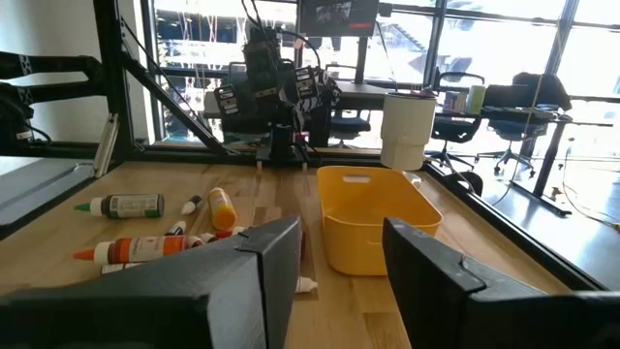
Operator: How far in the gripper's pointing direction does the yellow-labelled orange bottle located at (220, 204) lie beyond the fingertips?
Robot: 32.6 centimetres
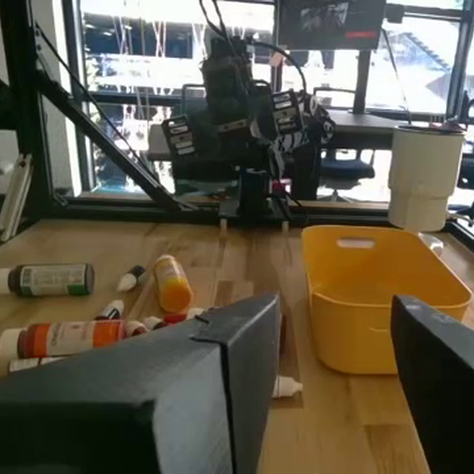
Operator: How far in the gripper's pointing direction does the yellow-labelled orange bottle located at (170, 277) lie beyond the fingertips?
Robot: 32.6 centimetres
